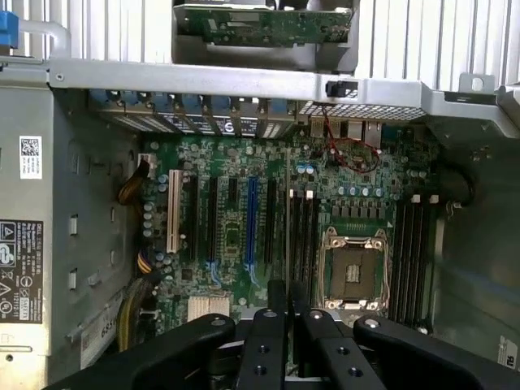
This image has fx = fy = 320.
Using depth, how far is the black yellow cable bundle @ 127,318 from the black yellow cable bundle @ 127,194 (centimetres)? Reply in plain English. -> Close to 10.7 centimeters.
